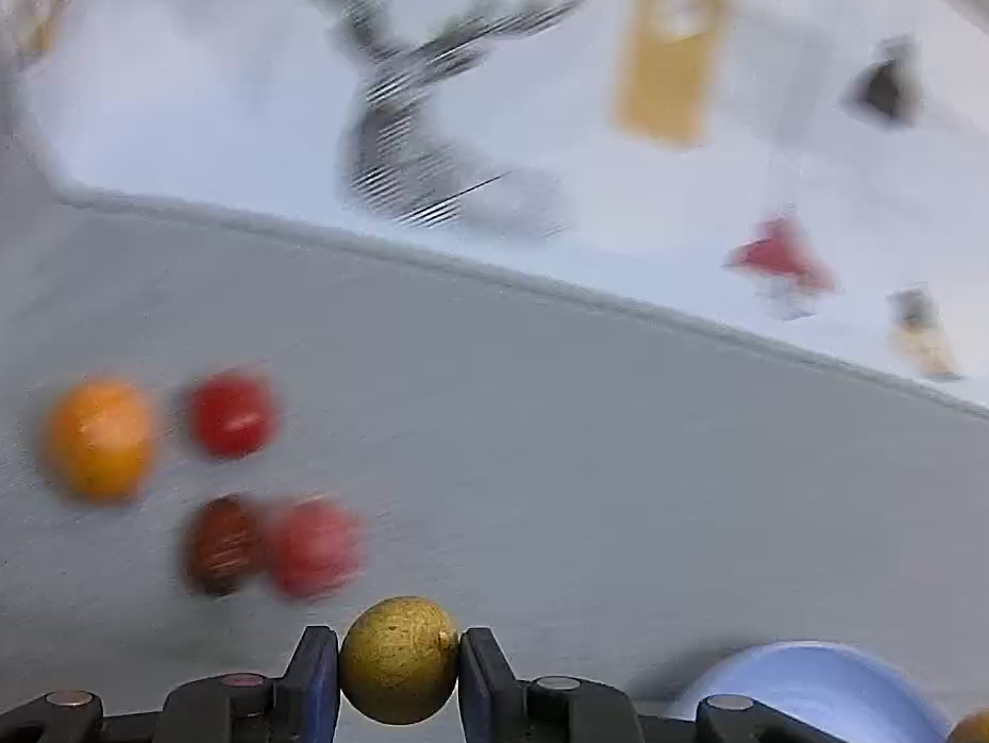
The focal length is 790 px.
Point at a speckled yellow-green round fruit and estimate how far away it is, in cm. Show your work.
Position in the image: (398, 661)
Opposite edges: (393, 725), (404, 596)
Span in pixels = √((404 − 393)² + (725 − 596)²) = 129 px
True span ≈ 2.5 cm
Depth = focal length × true span / span in pixels = 790 × 2.5 / 129 = 15.3 cm
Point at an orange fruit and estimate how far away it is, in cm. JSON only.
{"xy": [99, 436], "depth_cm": 23.1}
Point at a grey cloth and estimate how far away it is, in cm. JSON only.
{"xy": [640, 490], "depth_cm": 32.6}
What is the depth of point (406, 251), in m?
0.37
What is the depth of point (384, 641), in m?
0.14
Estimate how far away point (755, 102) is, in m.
0.43
